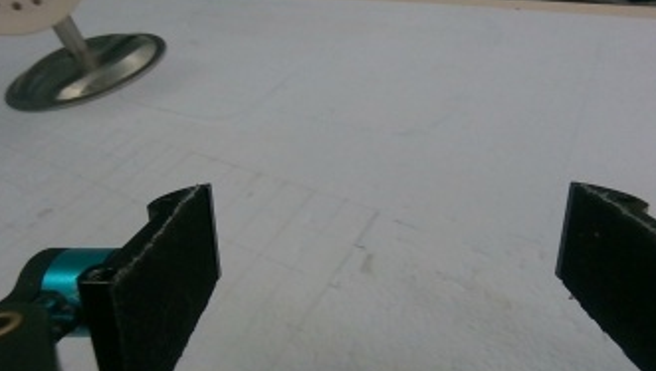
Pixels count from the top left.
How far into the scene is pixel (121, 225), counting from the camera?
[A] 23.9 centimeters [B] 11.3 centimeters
A
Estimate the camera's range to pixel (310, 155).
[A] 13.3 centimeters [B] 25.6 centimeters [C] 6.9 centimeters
B
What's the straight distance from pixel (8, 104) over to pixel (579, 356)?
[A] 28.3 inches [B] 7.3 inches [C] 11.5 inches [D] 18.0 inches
D
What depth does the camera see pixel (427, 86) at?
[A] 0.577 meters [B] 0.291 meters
B
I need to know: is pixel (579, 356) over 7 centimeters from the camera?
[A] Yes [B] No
A
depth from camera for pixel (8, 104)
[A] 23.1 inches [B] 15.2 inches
B
